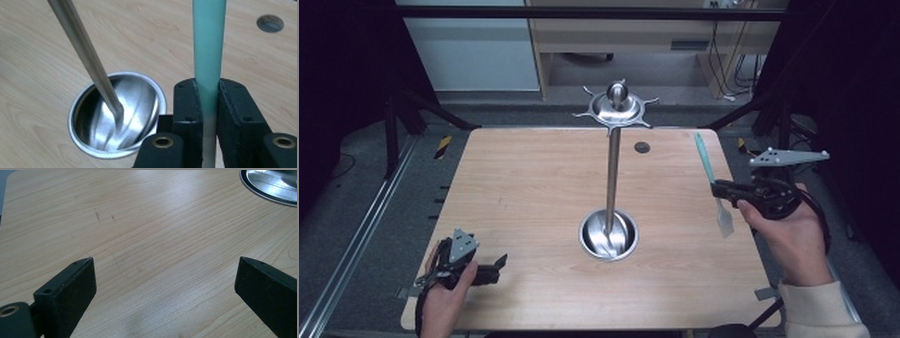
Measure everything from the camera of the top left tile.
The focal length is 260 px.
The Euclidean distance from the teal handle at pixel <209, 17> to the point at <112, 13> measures 488 millimeters.
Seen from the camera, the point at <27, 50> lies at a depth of 519 millimeters.
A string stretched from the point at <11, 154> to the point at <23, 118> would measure 57 millimeters.
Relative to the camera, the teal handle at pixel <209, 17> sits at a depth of 79 millimeters.
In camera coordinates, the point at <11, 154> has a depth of 395 millimeters.
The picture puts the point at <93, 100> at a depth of 422 millimeters.
